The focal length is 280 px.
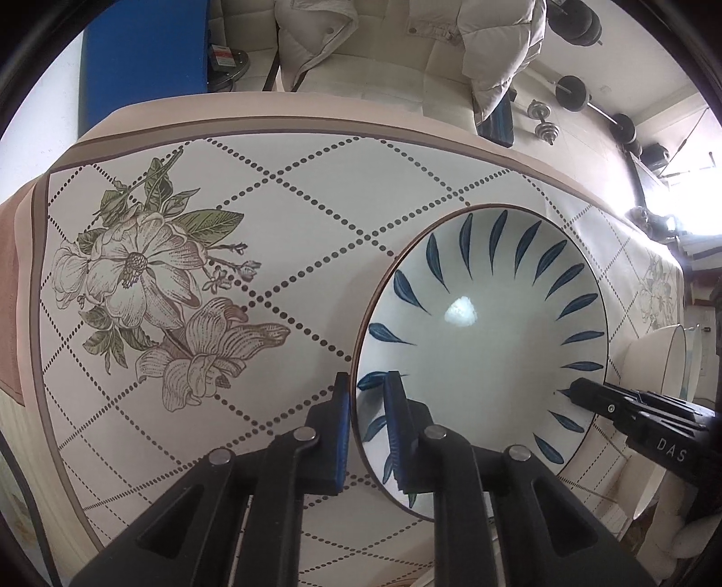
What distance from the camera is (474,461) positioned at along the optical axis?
0.207ft

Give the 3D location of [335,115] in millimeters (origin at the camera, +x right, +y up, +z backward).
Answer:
(-18, 121, -144)

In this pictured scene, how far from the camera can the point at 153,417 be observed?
118mm

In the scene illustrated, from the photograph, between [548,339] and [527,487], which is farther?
[548,339]

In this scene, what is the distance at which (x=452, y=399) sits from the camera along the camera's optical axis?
5.56 inches

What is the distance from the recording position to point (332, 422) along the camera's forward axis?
85 millimetres

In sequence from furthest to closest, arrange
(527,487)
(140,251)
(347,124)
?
(347,124), (140,251), (527,487)

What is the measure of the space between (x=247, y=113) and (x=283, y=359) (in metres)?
0.153

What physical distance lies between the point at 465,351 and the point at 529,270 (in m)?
0.064

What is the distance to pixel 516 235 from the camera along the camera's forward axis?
5.26 inches

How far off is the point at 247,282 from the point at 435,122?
0.166 meters

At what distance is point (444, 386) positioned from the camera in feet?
0.460

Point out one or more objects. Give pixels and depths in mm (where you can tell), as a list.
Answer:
- tablecloth (289, 211): 135 mm
- cream sofa (406, 40)
- blue mat (139, 59)

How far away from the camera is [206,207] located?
0.128m

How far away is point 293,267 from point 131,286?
0.101m

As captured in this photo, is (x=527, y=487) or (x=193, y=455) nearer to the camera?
(x=527, y=487)

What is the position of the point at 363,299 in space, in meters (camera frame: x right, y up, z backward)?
(0.001, 0.004, -0.140)

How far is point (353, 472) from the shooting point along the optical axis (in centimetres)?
13.6
